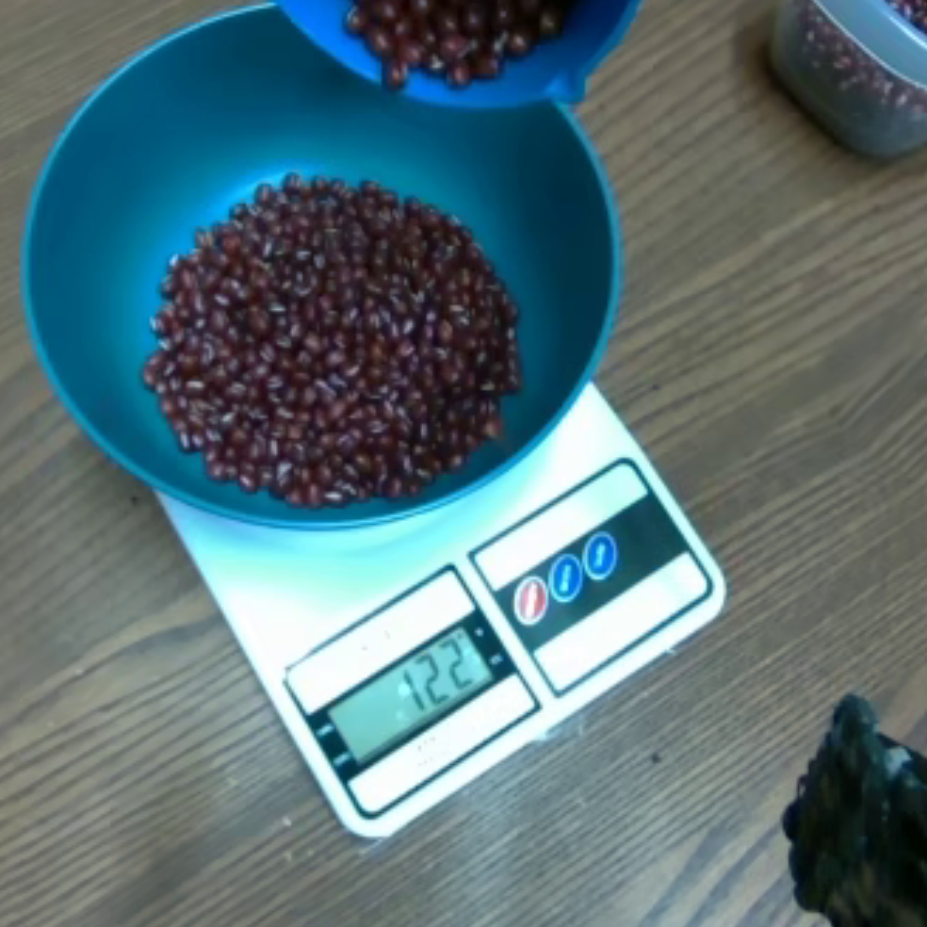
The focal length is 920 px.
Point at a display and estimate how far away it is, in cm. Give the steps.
Location: (442, 676)
Edge pixels: (342, 738), (476, 654)
Span in pixels = √((476 − 342)² + (738 − 654)²) = 158 px
Real span ≈ 5.2 cm
Distance from the camera = focal length × real span ÷ span in pixels = 920 × 5.2 ÷ 158 = 30.3 cm
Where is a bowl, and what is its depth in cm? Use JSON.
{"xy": [227, 111], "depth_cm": 30.8}
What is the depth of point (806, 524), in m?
0.34
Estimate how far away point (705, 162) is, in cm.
39.1
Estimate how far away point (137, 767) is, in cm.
31.1
